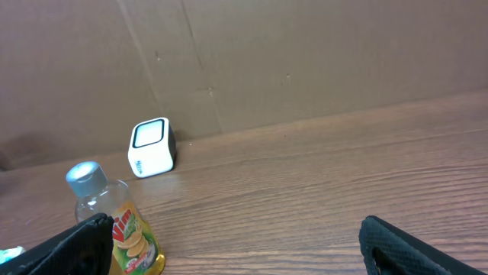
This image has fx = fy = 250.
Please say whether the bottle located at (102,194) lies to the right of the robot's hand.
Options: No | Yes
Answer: No
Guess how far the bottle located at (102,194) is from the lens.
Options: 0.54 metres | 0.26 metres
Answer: 0.26 metres
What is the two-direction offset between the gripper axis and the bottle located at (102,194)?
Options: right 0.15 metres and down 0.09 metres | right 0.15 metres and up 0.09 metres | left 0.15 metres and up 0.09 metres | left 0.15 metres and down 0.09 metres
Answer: left 0.15 metres and down 0.09 metres
